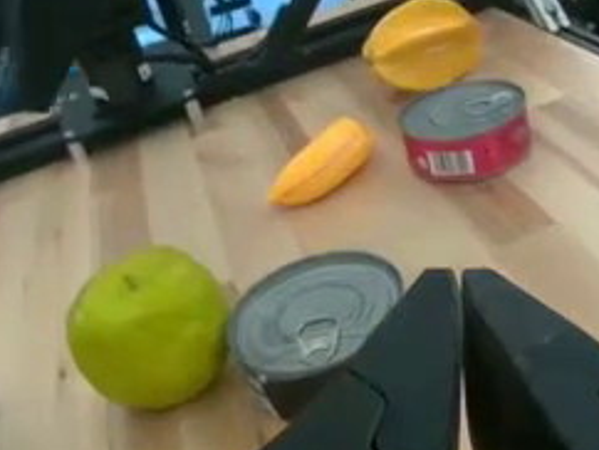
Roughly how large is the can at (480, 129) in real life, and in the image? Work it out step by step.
True size ≈ 7.8 cm
Opposite edges: (404, 140), (527, 124)
Size in pixels = √((527 − 404)² + (140 − 124)²) = 124 px
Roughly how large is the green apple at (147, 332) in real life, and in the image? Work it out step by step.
True size ≈ 7.1 cm
Opposite edges: (79, 370), (220, 293)
Size in pixels = √((220 − 79)² + (370 − 293)²) = 161 px
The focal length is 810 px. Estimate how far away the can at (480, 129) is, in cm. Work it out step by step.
Distance from the camera = focal length × true size ÷ size in pixels = 810 × 7.8 ÷ 124 = 51.0 cm
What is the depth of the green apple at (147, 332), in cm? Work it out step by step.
Distance from the camera = focal length × true size ÷ size in pixels = 810 × 7.1 ÷ 161 = 35.7 cm
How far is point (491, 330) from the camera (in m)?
0.09
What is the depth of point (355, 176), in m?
0.55
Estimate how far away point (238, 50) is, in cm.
82.8
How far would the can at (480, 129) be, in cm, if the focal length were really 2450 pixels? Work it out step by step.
Distance from the camera = focal length × true size ÷ size in pixels = 2450 × 7.8 ÷ 124 = 154.1 cm
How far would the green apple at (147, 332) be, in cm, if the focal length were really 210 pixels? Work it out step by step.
Distance from the camera = focal length × true size ÷ size in pixels = 210 × 7.1 ÷ 161 = 9.3 cm
